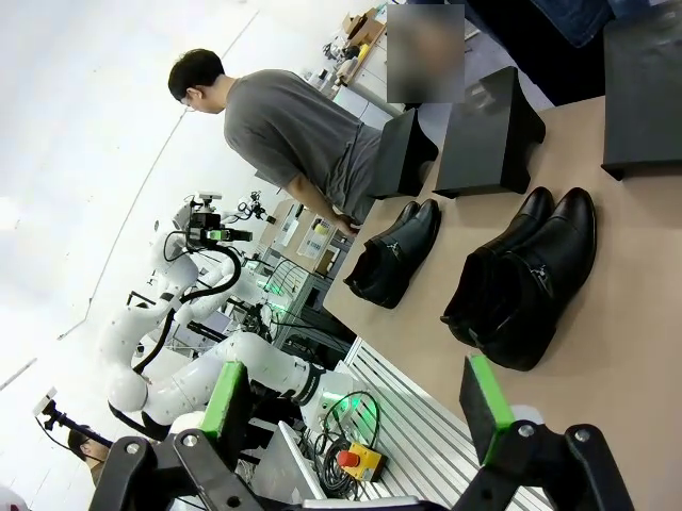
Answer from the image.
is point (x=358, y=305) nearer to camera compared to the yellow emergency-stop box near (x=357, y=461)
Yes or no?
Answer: no
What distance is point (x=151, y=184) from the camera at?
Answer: Depth: 2995 mm.
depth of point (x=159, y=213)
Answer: That's 3060 mm.
